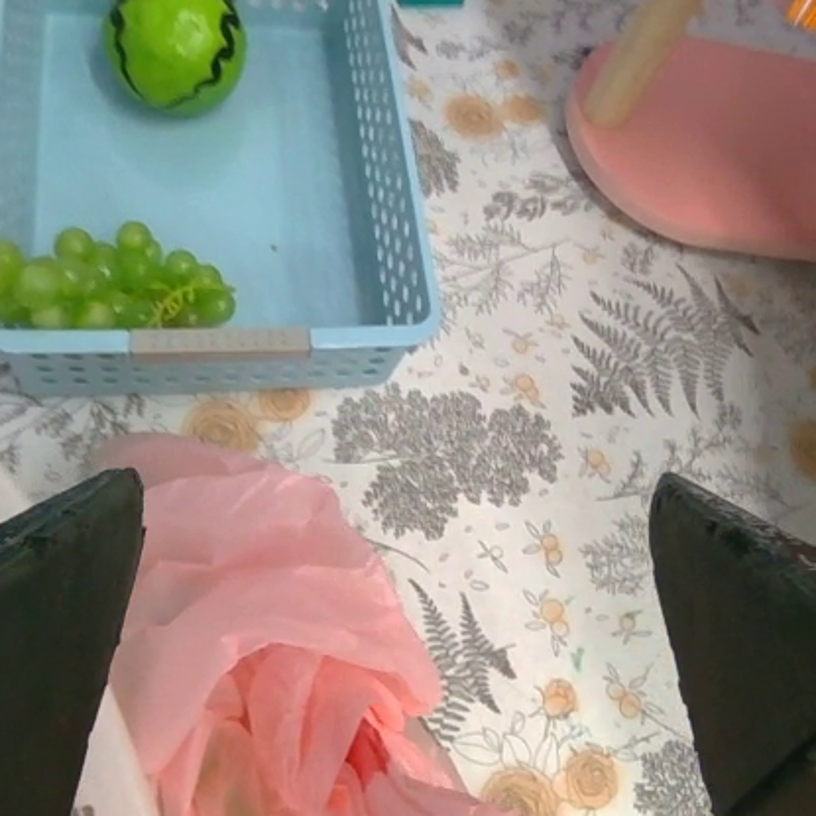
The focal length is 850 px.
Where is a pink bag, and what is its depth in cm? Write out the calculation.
Location: (272, 683)
Edge pixels: (137, 746), (398, 600)
Apparent size = sqrt((398 - 137)^2 + (746 - 600)^2) = 299 px
Physical size: about 8.8 cm
Distance from the camera = focal length * physical size / apparent size = 850 * 8.8 / 299 = 25.0 cm
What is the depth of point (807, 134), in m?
0.605
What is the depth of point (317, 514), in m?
0.264
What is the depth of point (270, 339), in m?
0.382
